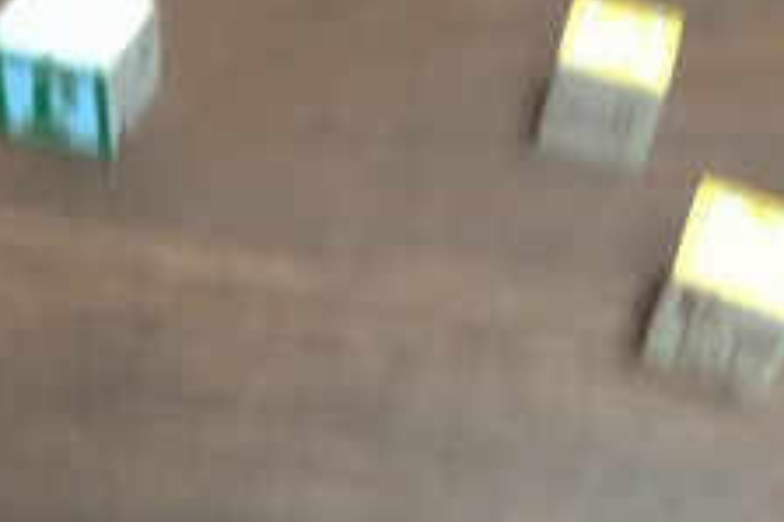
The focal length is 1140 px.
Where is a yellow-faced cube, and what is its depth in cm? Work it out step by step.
Position in the image: (624, 33)
Edge pixels: (559, 65), (667, 94)
Apparent size = √((667 − 559)² + (94 − 65)²) = 112 px
Real size ≈ 2.9 cm
Depth = focal length × real size ÷ apparent size = 1140 × 2.9 ÷ 112 = 29.5 cm
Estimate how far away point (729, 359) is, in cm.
25.3
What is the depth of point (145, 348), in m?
0.24
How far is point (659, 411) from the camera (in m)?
0.25
